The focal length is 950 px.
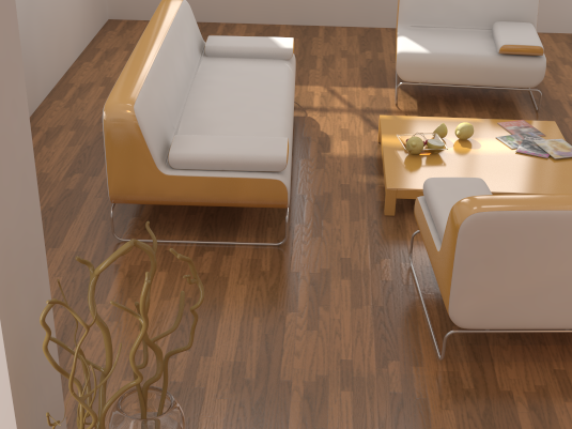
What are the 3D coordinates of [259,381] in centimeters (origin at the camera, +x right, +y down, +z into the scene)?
(-10, 61, 344)

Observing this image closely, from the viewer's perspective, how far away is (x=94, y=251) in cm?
430

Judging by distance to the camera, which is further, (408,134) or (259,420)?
(408,134)

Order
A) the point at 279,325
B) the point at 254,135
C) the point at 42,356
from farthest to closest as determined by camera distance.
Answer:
the point at 254,135, the point at 279,325, the point at 42,356

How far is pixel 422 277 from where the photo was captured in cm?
415

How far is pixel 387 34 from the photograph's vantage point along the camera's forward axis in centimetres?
755

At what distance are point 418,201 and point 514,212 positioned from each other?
0.81 metres

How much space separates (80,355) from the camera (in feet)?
7.09

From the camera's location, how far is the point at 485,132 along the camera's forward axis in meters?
5.30

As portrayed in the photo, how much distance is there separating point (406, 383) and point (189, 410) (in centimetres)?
80

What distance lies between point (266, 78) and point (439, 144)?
1.08m

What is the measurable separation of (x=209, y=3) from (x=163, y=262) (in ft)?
13.1

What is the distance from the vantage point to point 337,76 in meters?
6.61

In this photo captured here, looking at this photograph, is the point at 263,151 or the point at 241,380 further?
the point at 263,151

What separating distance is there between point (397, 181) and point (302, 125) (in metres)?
1.22

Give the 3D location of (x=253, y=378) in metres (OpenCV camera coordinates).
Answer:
(-0.12, 0.60, 3.46)

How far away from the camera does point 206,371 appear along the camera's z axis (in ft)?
11.5

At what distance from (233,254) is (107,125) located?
0.80m

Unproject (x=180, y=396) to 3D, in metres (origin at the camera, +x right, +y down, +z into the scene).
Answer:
(-0.38, 0.65, 3.35)

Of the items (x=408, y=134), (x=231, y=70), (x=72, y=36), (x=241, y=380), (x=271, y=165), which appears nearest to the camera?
(x=241, y=380)

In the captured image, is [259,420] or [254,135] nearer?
[259,420]

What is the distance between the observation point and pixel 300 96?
20.4ft

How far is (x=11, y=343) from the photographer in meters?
2.09
